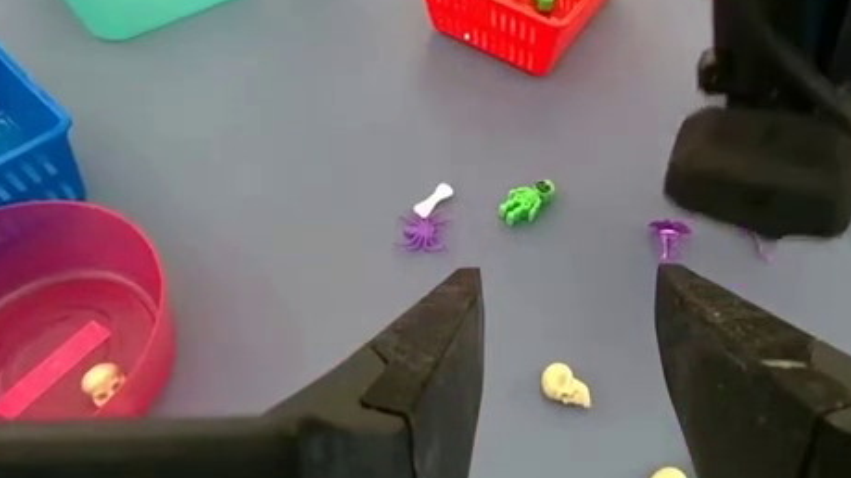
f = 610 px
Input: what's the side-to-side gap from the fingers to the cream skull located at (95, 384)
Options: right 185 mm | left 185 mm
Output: left 185 mm
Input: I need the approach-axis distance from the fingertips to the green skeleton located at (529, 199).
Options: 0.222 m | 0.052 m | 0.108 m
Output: 0.222 m
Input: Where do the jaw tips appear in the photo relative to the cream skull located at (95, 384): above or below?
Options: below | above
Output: above
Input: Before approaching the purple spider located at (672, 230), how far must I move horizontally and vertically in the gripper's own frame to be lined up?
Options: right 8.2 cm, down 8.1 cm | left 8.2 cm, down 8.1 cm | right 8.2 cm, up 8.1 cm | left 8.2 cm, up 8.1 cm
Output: right 8.2 cm, down 8.1 cm
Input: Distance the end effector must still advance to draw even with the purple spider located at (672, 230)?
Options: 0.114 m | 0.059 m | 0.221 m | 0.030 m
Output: 0.221 m
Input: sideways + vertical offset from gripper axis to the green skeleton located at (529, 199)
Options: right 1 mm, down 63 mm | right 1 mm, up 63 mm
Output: right 1 mm, down 63 mm
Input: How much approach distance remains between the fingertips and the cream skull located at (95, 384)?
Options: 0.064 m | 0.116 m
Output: 0.116 m
